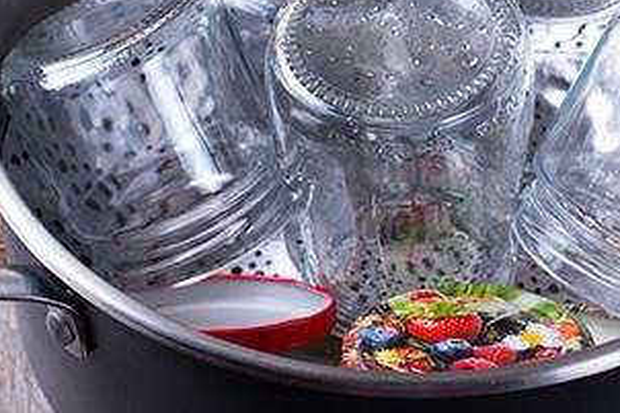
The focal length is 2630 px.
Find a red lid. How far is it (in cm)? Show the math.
Position in the image: (251, 309)
Endpoints: (134, 296), (335, 317)
Size in the image = sqrt((335 - 134)**2 + (317 - 296)**2) = 202 px
Real size ~ 5.8 cm
Distance from the camera = focal length * real size / size in the image = 2630 * 5.8 / 202 = 75.5 cm
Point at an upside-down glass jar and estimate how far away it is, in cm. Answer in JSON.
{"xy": [403, 124], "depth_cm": 73.2}
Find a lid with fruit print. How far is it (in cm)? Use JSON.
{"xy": [471, 331], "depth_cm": 71.8}
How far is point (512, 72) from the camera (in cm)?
75.0
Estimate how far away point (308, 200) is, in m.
0.771
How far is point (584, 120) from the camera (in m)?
0.774
